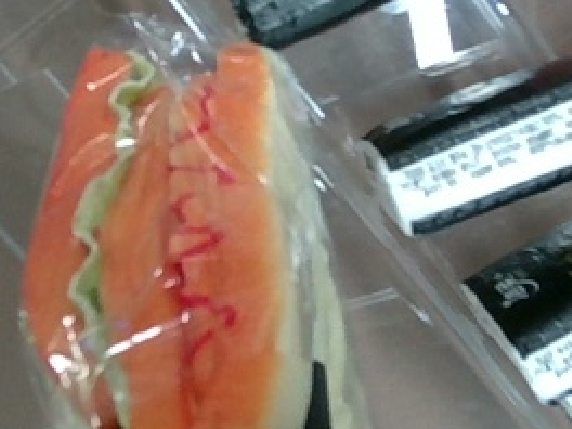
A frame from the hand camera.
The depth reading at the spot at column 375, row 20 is 346 mm.
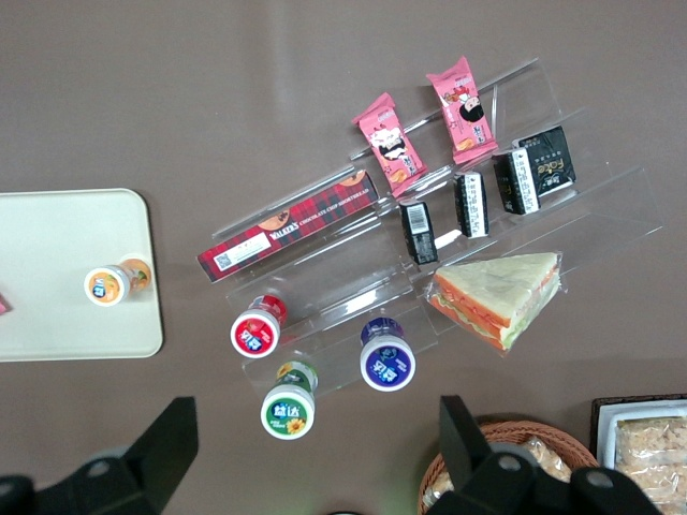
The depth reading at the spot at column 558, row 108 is 582 mm.
